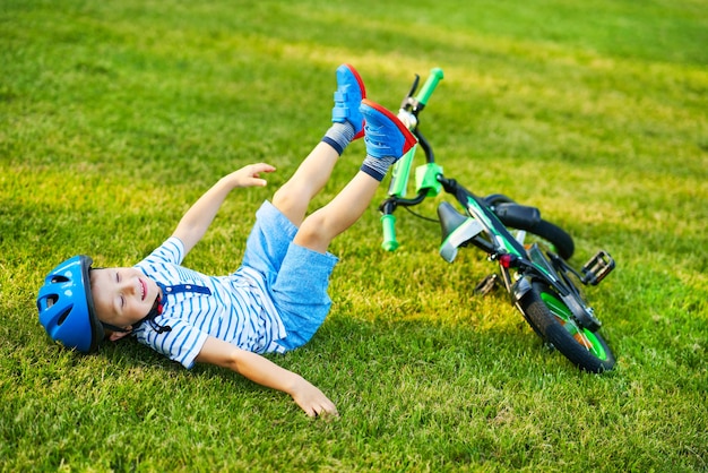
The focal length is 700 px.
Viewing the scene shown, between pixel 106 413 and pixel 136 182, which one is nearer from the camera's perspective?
pixel 106 413

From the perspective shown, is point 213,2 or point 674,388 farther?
point 213,2

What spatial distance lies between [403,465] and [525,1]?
545 inches

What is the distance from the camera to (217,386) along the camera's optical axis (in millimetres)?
2965

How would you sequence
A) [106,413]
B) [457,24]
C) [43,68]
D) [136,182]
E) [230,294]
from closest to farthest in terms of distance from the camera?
[106,413], [230,294], [136,182], [43,68], [457,24]

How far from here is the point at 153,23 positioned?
336 inches

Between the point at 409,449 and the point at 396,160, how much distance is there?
4.28 feet

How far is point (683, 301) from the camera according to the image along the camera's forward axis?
414 centimetres

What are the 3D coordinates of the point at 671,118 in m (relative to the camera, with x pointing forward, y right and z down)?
(8.09, 3.65, -1.36)

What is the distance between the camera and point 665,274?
4.47 m

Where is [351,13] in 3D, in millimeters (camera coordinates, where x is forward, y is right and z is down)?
(11242, -45, -3574)

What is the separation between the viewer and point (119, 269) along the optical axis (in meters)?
3.02

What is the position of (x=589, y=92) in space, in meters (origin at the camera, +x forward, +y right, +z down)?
(8.72, 2.93, -1.79)

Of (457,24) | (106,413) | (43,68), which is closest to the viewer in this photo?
(106,413)

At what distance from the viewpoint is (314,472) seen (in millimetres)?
2592

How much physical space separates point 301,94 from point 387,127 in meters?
4.18

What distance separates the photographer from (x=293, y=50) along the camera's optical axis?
8.59 meters

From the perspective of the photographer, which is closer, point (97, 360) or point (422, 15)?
point (97, 360)

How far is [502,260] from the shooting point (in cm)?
360

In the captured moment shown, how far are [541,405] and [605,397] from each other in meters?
0.34

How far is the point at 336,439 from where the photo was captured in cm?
275

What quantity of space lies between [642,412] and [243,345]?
5.85ft

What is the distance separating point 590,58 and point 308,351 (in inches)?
346
